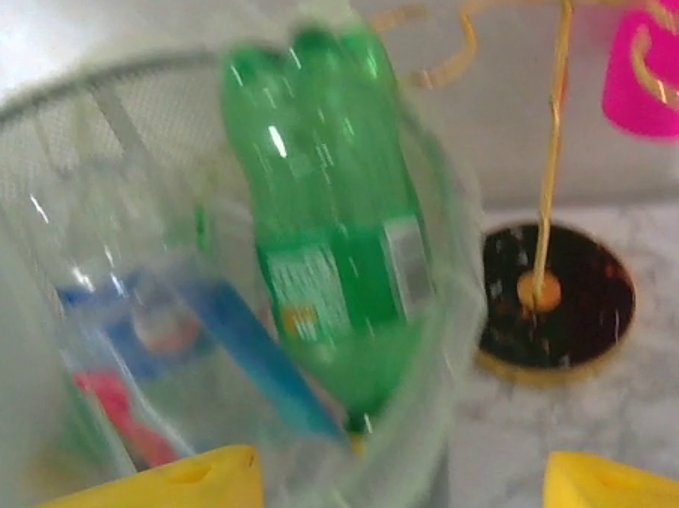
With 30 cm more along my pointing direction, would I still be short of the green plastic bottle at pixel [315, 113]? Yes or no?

no

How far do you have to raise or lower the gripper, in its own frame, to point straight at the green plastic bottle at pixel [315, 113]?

3.4 cm up

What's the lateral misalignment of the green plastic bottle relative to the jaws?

2.9 cm to the left

